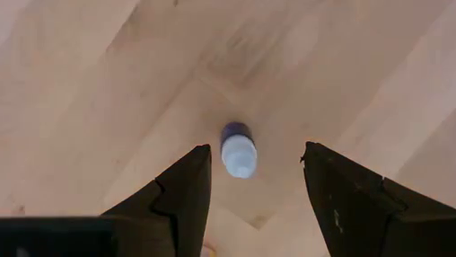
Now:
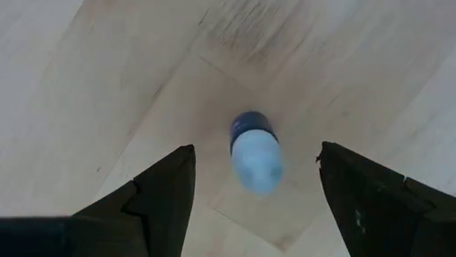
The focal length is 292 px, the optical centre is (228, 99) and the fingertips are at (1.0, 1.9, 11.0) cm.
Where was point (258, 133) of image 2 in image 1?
[240, 138]
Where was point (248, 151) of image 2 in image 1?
[233, 150]
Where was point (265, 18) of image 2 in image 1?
[250, 53]
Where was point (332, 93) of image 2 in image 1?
[297, 110]
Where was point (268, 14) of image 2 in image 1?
[253, 51]
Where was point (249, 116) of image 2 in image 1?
[235, 125]
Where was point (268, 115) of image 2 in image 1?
[249, 124]
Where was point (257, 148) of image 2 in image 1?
[239, 149]
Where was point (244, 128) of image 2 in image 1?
[230, 133]
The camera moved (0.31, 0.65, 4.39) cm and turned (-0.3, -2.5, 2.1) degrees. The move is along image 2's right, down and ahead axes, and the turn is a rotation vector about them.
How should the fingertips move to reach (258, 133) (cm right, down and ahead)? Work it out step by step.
Match in image 1: (240, 138)
Lens distortion: small
With the camera's turn undone = (240, 138) rotated by (0.3, 2.5, -2.1) degrees = (254, 136)
Disparity in x = 254 − 258 = -4 px, too small to triangulate
Depth ≈ 10.2 cm
Right of the camera = (x − centre x) × depth ÷ focal length = (258 − 228) × 10.2 ÷ 292 = 1.0 cm
Down from the camera = (y − centre y) × depth ÷ focal length = (133 − 99) × 10.2 ÷ 292 = 1.2 cm
Offset = (right, down, depth) − fingertips = (1.0, 1.2, 10.2) − (1.0, 1.9, 11.0) = (0.0, -0.7, -0.8) cm
Between the fingers? yes
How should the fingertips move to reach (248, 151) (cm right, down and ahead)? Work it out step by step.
Match in image 1: (233, 150)
Lens distortion: small
With the camera's turn undone = (233, 150) rotated by (0.3, 2.5, -2.1) degrees = (248, 148)
Disparity in y = 148 − 151 = -3 px, too small to triangulate
Depth ≈ 9.8 cm
Right of the camera = (x − centre x) × depth ÷ focal length = (248 − 228) × 9.8 ÷ 292 = 0.7 cm
Down from the camera = (y − centre y) × depth ÷ focal length = (151 − 99) × 9.8 ÷ 292 = 1.7 cm
Offset = (right, down, depth) − fingertips = (0.7, 1.7, 9.8) − (1.0, 1.9, 11.0) = (-0.3, -0.2, -1.2) cm
Between the fingers? yes
